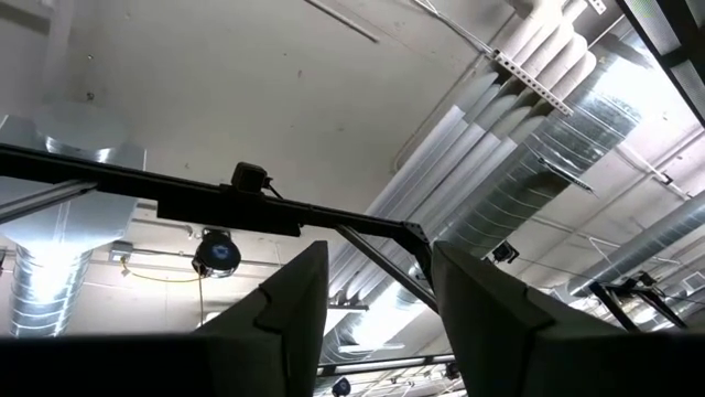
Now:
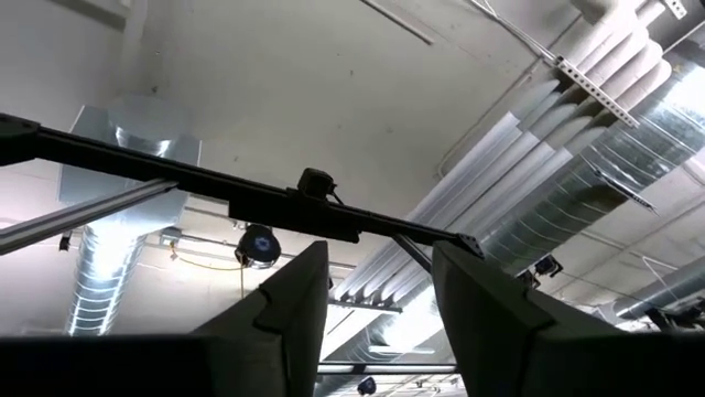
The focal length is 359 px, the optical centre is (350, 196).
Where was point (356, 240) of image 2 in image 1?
[297, 234]
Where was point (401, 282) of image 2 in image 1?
[365, 280]
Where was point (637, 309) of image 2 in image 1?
[587, 286]
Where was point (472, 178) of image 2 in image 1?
[424, 171]
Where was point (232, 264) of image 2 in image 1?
[190, 275]
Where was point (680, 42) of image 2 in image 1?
[603, 36]
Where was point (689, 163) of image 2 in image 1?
[620, 147]
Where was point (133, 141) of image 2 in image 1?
[67, 151]
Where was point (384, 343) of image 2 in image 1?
[354, 342]
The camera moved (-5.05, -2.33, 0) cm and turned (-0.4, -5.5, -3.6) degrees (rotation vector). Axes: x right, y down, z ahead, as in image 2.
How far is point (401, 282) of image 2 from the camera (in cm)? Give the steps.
In image 1: (365, 280)
Lens distortion: small
With the camera's turn undone = (365, 280) rotated by (0.4, 5.5, 3.6) degrees = (394, 280)
Disparity in x = 394 - 401 = -7 px, too small to triangulate
Depth ≈ 271.4 cm
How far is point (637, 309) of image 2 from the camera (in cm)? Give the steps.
In image 1: (587, 286)
Lens distortion: small
With the camera's turn undone = (587, 286) rotated by (0.4, 5.5, 3.6) degrees = (633, 307)
Disparity in x = 633 - 637 = -4 px, too small to triangulate
Depth ≈ 465.4 cm
